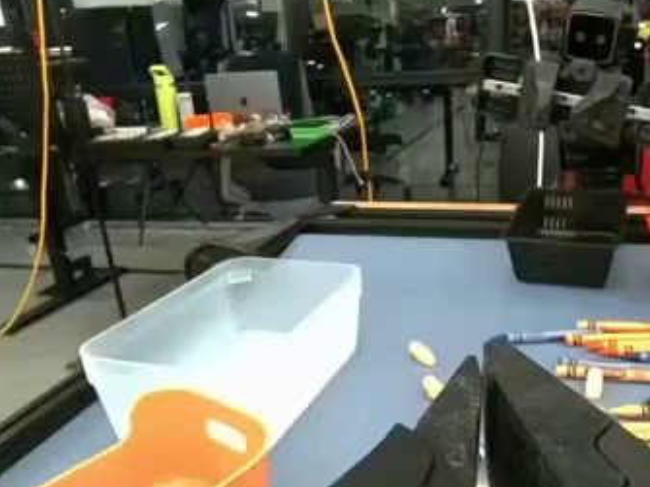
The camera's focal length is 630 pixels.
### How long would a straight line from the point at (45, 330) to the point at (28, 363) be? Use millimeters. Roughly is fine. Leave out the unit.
292

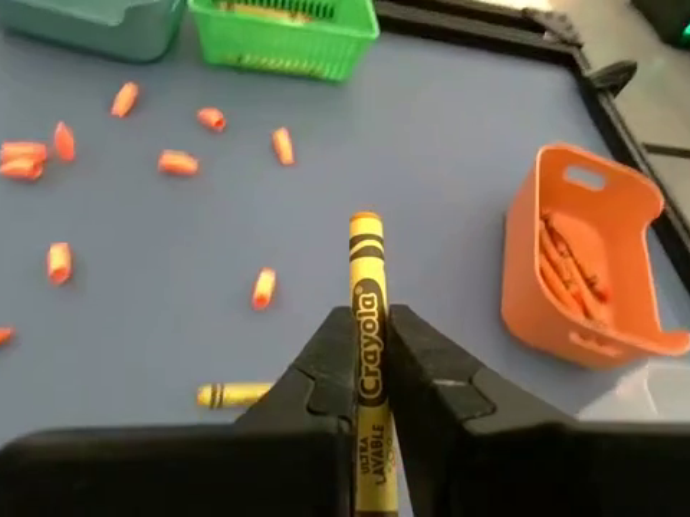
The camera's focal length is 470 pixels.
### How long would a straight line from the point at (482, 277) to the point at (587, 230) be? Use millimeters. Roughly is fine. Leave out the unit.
121

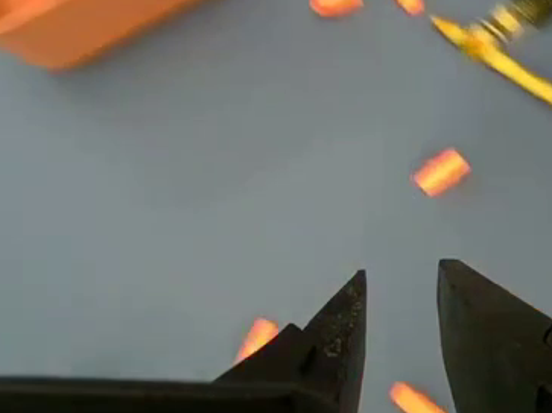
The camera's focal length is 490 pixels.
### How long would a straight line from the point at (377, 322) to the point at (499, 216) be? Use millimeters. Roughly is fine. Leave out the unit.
80

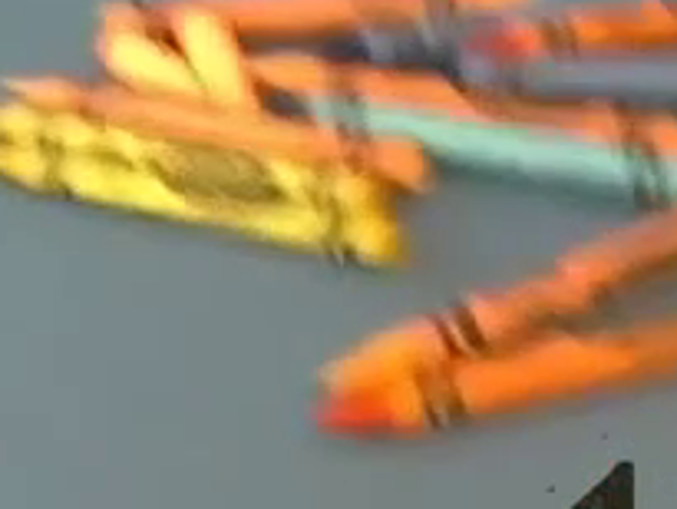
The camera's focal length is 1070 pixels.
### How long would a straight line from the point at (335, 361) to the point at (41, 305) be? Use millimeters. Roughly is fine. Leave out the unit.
58

